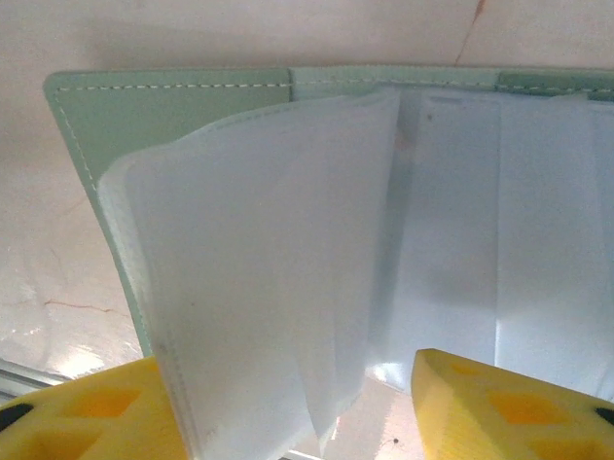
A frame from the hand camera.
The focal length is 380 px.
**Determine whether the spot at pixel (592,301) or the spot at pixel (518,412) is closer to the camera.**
the spot at pixel (518,412)

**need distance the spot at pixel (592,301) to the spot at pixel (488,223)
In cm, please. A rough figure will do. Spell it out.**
three centimetres

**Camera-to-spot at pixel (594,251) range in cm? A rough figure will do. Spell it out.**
nine centimetres

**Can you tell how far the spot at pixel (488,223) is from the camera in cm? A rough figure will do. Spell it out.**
ten centimetres

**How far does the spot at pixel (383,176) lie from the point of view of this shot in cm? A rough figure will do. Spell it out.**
nine centimetres

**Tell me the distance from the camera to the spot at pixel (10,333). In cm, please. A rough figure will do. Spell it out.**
twenty centimetres

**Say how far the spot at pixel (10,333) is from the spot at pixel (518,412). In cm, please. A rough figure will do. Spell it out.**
twenty-four centimetres

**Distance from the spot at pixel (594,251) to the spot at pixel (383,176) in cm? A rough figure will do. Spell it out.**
five centimetres

